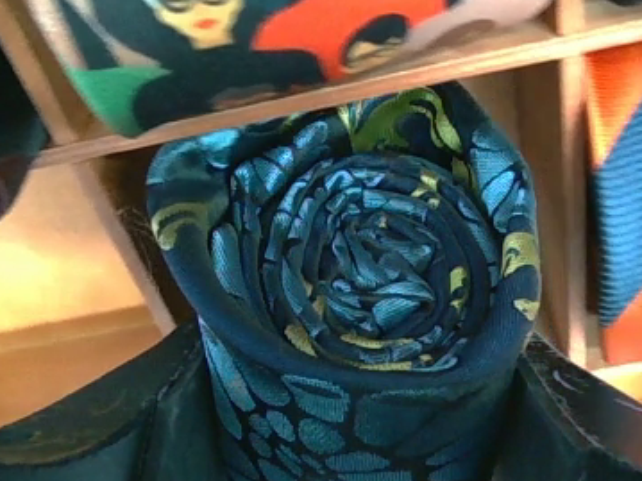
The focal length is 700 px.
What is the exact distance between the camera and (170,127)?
0.353ft

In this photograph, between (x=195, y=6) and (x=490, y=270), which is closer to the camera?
(x=195, y=6)

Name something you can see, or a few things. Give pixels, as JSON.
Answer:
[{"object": "rolled dark blue tie", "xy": [360, 320]}]

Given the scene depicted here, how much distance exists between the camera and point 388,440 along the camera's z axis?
0.309ft

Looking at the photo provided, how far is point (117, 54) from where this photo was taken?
82 millimetres

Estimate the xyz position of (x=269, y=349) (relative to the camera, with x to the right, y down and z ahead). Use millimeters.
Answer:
(-6, 14, 89)

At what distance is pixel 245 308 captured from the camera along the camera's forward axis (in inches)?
4.10

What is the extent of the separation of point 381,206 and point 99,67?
0.173 ft

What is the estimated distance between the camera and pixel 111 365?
0.672ft

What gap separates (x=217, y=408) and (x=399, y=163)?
5.4 centimetres

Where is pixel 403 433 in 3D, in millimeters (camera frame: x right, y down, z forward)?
(11, 26, 93)

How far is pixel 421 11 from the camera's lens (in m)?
0.090

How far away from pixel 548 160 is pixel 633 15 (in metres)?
0.036

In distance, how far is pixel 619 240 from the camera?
112mm

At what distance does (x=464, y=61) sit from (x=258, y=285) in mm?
48

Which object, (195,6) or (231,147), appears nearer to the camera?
(195,6)

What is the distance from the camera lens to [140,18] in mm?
78

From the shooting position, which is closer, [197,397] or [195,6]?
[195,6]
